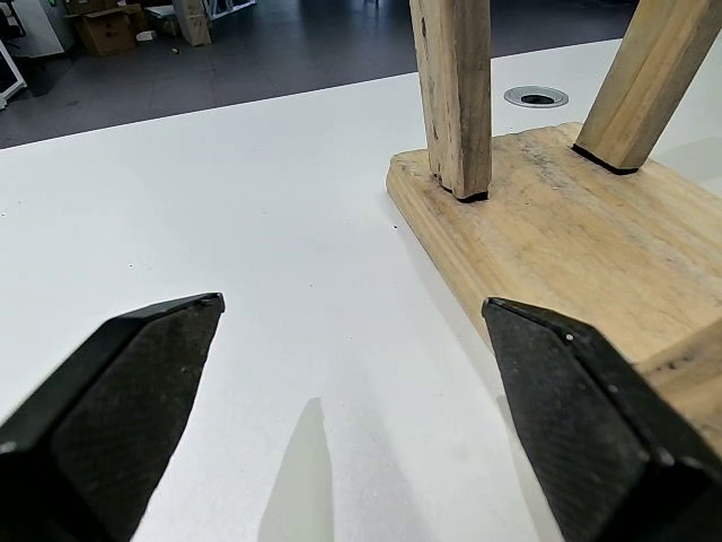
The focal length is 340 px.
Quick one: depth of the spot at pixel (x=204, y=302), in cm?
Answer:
~8.9cm
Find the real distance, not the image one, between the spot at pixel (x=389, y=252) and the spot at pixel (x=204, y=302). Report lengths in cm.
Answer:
~11.8cm
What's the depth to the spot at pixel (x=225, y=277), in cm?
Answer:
~18.2cm
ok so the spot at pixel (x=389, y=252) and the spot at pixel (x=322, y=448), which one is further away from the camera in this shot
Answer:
the spot at pixel (x=389, y=252)
